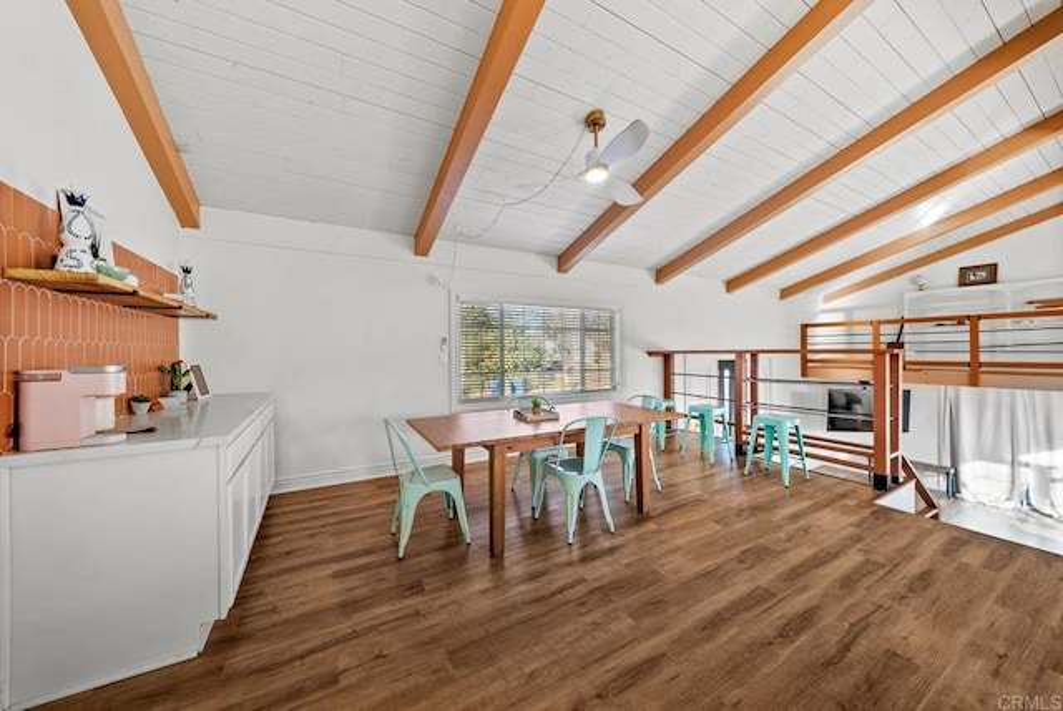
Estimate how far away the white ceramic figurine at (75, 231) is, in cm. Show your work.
Edge pixels: (77, 191), (75, 271)
Real span ≈ 32.4 cm
Span in pixels = √((77 − 75)² + (271 − 191)²) = 80 px
Focal length ≈ 400 px
Distance = focal length × real span / span in pixels = 400 × 32.4 / 80 = 162.0 cm
